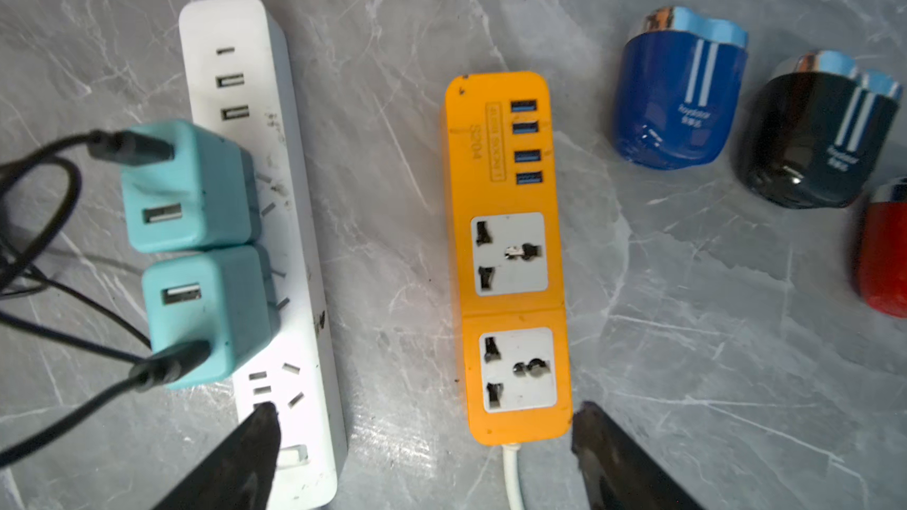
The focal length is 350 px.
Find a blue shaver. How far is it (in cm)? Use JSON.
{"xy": [686, 55], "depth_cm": 16.5}
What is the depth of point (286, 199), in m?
0.162
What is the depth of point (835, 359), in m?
0.202
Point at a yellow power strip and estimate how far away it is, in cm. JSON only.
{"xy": [496, 110], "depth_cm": 16.3}
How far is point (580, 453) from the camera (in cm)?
9.4
